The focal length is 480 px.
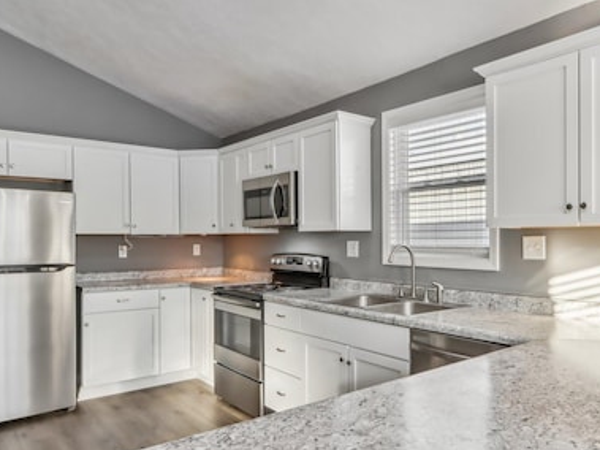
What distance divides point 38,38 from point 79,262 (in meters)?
1.89

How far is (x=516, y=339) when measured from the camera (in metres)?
1.75

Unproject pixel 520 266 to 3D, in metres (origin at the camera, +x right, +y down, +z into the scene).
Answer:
(1.19, 0.23, 2.47)

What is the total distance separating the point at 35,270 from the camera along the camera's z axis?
3.57 metres

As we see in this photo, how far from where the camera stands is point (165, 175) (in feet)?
14.9

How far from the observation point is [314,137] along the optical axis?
11.2 ft

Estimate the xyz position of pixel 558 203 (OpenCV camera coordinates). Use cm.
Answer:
(112, -9, 197)

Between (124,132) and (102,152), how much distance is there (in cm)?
53

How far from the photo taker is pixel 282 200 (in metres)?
3.66

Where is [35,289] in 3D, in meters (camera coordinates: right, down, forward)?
(-1.85, 0.46, 3.56)

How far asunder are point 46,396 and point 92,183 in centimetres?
170

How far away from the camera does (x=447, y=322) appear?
2101 millimetres

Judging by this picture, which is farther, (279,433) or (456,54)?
(456,54)

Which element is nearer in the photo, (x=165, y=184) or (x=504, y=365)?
(x=504, y=365)

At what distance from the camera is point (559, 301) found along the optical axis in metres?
2.26

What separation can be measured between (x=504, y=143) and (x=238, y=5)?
1.82 metres

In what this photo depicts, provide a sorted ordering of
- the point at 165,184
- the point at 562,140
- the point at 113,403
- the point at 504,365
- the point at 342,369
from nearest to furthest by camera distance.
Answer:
1. the point at 504,365
2. the point at 562,140
3. the point at 342,369
4. the point at 113,403
5. the point at 165,184

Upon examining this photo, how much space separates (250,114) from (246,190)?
80cm

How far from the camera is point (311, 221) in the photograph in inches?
136

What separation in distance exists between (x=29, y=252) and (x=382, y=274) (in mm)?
2475

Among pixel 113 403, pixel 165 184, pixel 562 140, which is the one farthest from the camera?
pixel 165 184

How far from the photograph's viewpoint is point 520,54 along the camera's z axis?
2099 millimetres

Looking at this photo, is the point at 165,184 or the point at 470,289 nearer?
the point at 470,289
